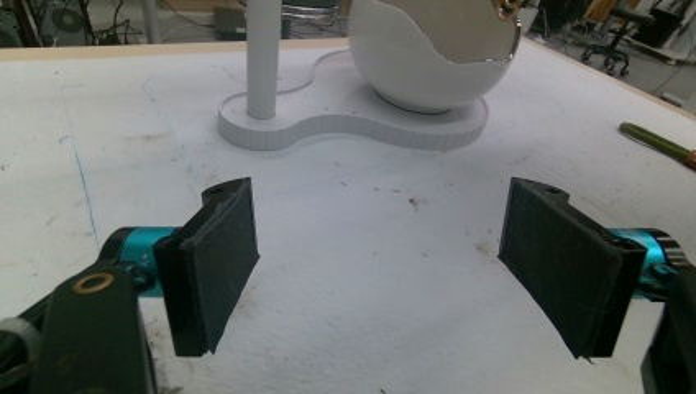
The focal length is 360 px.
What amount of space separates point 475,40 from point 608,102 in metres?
0.282

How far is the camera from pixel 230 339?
0.147 metres

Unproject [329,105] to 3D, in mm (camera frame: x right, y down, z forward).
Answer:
(-15, -73, 284)

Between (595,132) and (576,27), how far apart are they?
3702mm

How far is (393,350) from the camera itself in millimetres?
157

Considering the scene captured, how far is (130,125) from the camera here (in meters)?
0.240

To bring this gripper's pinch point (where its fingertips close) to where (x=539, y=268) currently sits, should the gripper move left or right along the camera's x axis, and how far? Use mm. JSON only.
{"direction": "right", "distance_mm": 39}

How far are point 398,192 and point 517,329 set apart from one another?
10.6 cm

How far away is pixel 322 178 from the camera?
0.775 feet

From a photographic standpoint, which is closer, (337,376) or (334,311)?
(337,376)

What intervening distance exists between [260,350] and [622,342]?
183 millimetres

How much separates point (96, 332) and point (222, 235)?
0.107ft

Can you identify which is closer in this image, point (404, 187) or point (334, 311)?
point (334, 311)

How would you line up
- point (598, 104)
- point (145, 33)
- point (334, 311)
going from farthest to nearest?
point (145, 33), point (598, 104), point (334, 311)

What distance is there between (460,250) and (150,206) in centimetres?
17.6

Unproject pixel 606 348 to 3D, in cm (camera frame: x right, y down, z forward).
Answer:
(5.3, 3.1, 7.3)

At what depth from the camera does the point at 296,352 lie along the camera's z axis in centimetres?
14.9

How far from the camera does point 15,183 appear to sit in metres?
0.187

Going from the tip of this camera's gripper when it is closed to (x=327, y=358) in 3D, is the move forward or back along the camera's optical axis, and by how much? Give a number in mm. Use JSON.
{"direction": "forward", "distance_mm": 36}

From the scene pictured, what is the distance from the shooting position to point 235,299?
8.8 centimetres

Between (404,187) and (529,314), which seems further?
(404,187)

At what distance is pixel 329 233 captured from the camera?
0.201m

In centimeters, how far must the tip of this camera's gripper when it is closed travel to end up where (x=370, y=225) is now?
9.9

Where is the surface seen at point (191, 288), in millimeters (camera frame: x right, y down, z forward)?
(-30, 17, 68)

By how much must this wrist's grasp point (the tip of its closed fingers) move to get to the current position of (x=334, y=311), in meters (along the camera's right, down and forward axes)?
(-0.016, 0.046, 0.052)

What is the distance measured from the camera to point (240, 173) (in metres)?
0.225

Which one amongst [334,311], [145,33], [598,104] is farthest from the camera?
[145,33]
